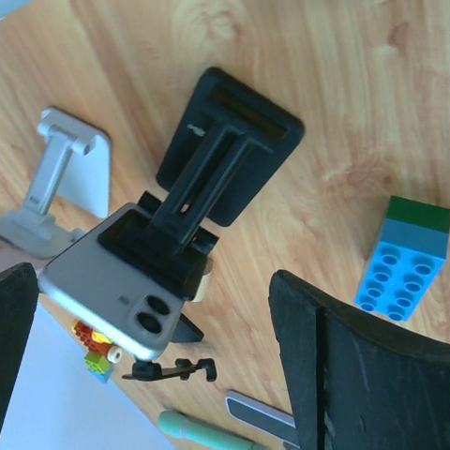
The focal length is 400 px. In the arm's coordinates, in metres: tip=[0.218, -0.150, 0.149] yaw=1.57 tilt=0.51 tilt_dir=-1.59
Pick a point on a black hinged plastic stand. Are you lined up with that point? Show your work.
Black hinged plastic stand: pixel (244, 123)
Where the gripper would land: (276, 93)
Offset right in the picture ≈ -0.008 m
Offset up in the picture ≈ -0.008 m
Picture right, in the arm's axes = (cos(yaw), sin(yaw)) = (cos(1.57), sin(1.57)) = (0.001, 1.000)
Picture up, in the arm's axes = (-sin(yaw), cos(yaw)) = (-1.000, 0.001)
Move = offset right × picture right + offset up × picture up = -0.008 × (0.001, 1.000) + (-0.008) × (-1.000, 0.001) = (0.008, -0.008) m
New position = tip + move = (0.218, -0.150) + (0.008, -0.008) = (0.226, -0.158) m
Length of the move = √(0.008² + (-0.008)²) = 0.011 m
Lined up (within 0.02 m)? 0.011 < 0.02, so yes
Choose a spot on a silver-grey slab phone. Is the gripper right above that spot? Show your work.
Silver-grey slab phone: pixel (94, 282)
Where the gripper would land: (276, 93)
Offset right in the picture ≈ -0.039 m
Offset up in the picture ≈ -0.046 m
Picture right, in the arm's axes = (cos(yaw), sin(yaw)) = (cos(1.57), sin(1.57)) = (0.001, 1.000)
Picture up, in the arm's axes = (-sin(yaw), cos(yaw)) = (-1.000, 0.001)
Move = offset right × picture right + offset up × picture up = -0.039 × (0.001, 1.000) + (-0.046) × (-1.000, 0.001) = (0.046, -0.039) m
New position = tip + move = (0.218, -0.150) + (0.046, -0.039) = (0.264, -0.189) m
Length of the move = √(0.046² + (-0.039)²) = 0.060 m
Lined up (within 0.02 m)? 0.060 ≥ 0.02, so no
